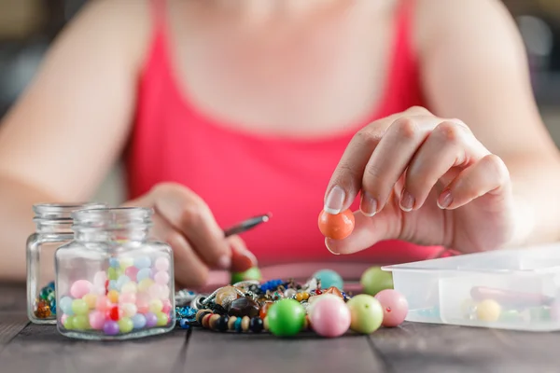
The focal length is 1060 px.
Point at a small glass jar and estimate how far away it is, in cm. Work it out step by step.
Pixel: (114, 277)
Edges: (110, 208), (117, 338)
Size in pixels = √((117 - 110)² + (338 - 208)²) = 130 px
Physical size ≈ 6.5 cm
Depth = focal length · physical size / size in pixels = 1060 · 6.5 / 130 = 53.0 cm
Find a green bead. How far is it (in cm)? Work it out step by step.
Pixel: (286, 318)
Edges: (271, 332), (301, 304)
Size in pixels = √((301 - 271)² + (332 - 304)²) = 41 px
Physical size ≈ 2.0 cm
Depth = focal length · physical size / size in pixels = 1060 · 2.0 / 41 = 51.7 cm
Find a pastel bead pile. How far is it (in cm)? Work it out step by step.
Pixel: (120, 298)
Edges: (61, 314), (169, 283)
Size in pixels = √((169 - 61)² + (314 - 283)²) = 112 px
Physical size ≈ 5.6 cm
Depth = focal length · physical size / size in pixels = 1060 · 5.6 / 112 = 53.0 cm
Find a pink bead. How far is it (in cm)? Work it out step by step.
Pixel: (329, 316)
Edges: (324, 295), (335, 336)
Size in pixels = √((335 - 324)² + (336 - 295)²) = 42 px
Physical size ≈ 2.0 cm
Depth = focal length · physical size / size in pixels = 1060 · 2.0 / 42 = 50.5 cm
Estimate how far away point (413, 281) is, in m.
0.559
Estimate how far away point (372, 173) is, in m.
0.553
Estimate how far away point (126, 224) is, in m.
0.537
